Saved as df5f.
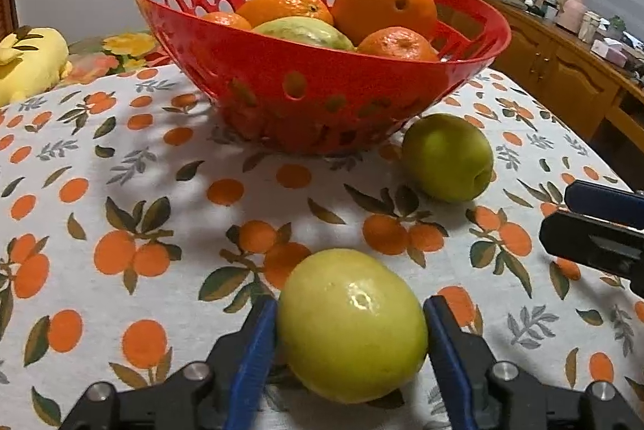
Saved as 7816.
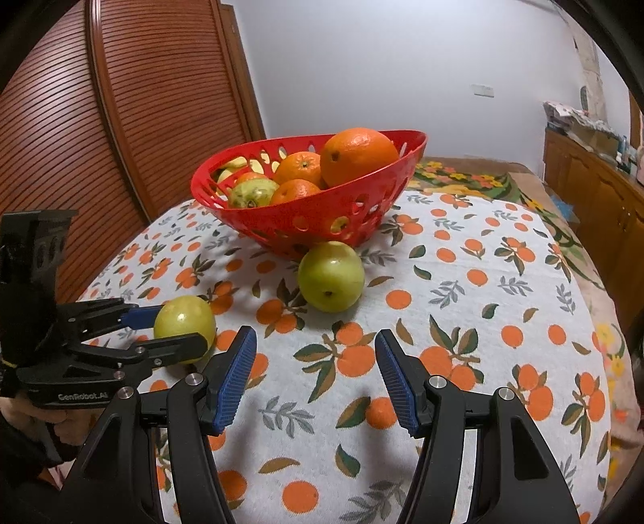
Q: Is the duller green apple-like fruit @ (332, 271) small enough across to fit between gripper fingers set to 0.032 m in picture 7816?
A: no
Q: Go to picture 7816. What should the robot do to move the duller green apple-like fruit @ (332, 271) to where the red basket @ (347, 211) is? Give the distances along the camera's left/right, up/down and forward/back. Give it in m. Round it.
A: 0.01 to the right, 0.04 up, 0.00 forward
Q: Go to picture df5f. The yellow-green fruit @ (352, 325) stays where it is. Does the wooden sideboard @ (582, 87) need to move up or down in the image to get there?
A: down
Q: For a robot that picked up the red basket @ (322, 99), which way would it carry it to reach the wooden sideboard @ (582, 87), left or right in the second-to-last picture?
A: right
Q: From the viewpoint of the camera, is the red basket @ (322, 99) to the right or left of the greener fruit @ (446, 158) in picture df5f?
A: left
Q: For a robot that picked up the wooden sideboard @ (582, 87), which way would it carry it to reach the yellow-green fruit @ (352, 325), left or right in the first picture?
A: left
